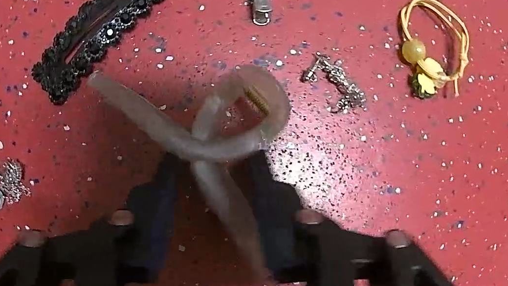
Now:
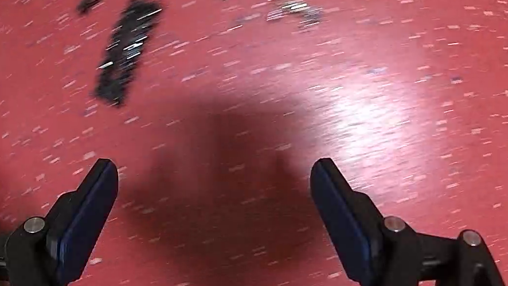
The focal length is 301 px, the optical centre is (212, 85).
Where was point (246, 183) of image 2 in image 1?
[186, 268]
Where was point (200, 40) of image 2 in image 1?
[198, 64]
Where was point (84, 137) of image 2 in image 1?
[2, 118]
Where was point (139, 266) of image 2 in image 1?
out of view
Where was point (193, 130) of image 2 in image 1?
[143, 178]
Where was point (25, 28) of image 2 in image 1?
out of view
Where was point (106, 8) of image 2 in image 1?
out of view
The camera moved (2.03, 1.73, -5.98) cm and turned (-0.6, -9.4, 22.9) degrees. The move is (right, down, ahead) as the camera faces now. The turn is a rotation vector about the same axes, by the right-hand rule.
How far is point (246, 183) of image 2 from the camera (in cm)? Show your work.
Same point in image 1: (186, 268)
Lens distortion: too large to triangulate
Estimated depth ~ 18.0 cm
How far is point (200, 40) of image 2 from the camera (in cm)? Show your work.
Same point in image 1: (198, 64)
Lens distortion: small
Without the rotation = (198, 64) rotated by (0.6, 9.4, -22.9) degrees = (238, 58)
Disparity in x = 238 - 200 = 38 px
Pixels from centre = 238 - 212 = 26 px
Depth = (focal length * move right - pixels from centre * move ahead) / disparity = (301 * 2.03 - 26 * (-5.98)) / 38 = (611.03 - (-155.48)) / 38 = 766.51 / 38 = 20.2 cm
